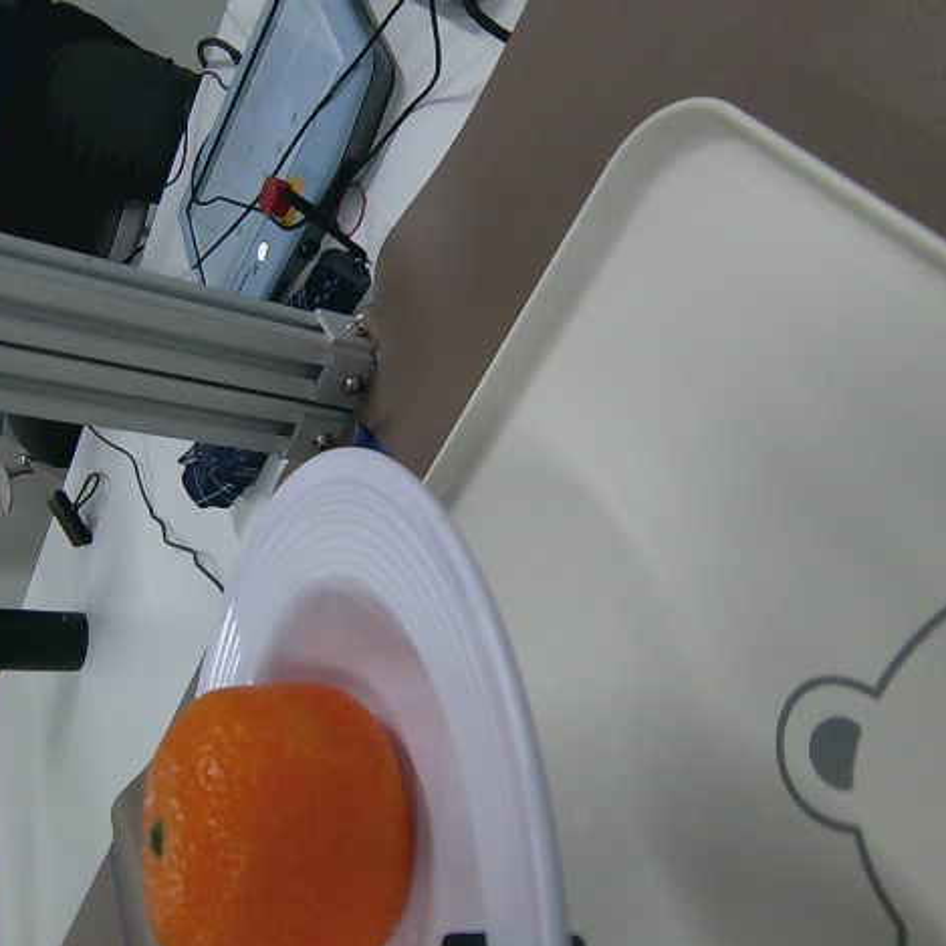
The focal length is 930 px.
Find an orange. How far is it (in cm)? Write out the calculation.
Location: (275, 811)
Edge pixels: (144, 825), (410, 825)
Size in pixels = 410 − 144 = 266 px
True size ≈ 5.6 cm
Distance = focal length × true size / size in pixels = 930 × 5.6 / 266 = 19.6 cm
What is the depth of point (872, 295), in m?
0.233
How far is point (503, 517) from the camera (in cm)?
34.0
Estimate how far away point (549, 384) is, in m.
0.328
